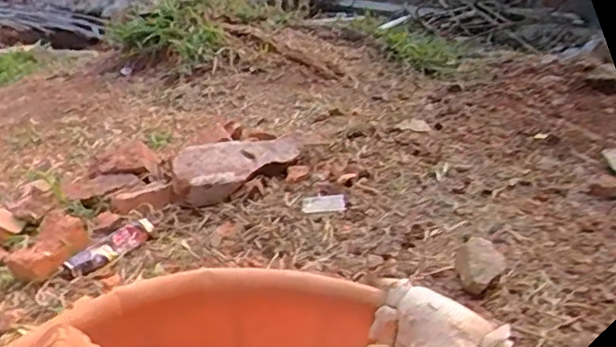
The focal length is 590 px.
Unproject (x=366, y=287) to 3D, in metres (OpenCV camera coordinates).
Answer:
(0.039, 0.077, 0.401)

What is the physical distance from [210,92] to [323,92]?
0.218 meters

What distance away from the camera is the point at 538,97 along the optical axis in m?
1.019

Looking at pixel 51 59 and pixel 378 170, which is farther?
pixel 51 59

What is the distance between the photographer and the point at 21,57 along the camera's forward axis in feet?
5.956

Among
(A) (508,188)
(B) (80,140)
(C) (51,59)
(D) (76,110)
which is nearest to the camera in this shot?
(A) (508,188)

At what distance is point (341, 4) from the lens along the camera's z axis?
2202mm

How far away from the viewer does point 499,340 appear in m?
0.344

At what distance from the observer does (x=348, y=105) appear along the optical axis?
3.539 ft

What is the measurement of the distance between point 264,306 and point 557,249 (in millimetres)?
365

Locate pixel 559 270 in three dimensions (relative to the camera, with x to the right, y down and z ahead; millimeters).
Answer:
(248, 95, 586)

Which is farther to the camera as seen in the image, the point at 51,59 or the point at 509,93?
the point at 51,59

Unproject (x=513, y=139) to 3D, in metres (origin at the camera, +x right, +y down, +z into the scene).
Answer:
(0.312, -0.052, 0.901)

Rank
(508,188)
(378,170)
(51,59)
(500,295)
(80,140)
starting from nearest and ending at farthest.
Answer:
1. (500,295)
2. (508,188)
3. (378,170)
4. (80,140)
5. (51,59)

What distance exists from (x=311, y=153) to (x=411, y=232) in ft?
0.759

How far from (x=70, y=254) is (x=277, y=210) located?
242mm

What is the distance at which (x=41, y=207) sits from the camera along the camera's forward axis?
0.742 m

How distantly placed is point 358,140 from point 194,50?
0.483 metres

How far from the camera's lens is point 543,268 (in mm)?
589

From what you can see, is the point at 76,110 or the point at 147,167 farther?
the point at 76,110

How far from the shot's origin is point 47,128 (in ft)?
3.572

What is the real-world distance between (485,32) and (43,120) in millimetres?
1190

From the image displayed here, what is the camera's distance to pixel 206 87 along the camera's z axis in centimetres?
115.5
